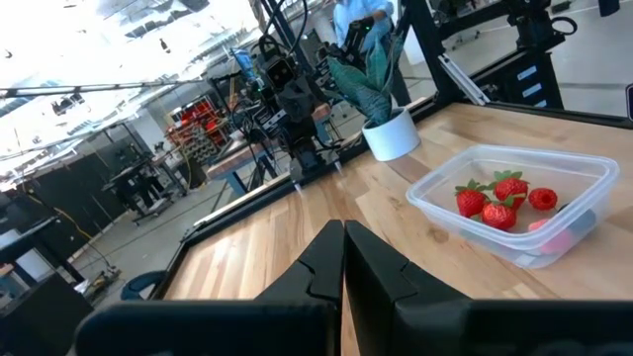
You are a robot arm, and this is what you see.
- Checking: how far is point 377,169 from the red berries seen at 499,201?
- 0.304 m
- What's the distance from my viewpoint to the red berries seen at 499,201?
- Depth: 0.345 m.
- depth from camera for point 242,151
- I'd say 1.838 m.
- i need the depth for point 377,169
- The camera is 0.635 m from point 377,169.
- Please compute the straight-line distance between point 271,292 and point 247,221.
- It's about 0.706 m.
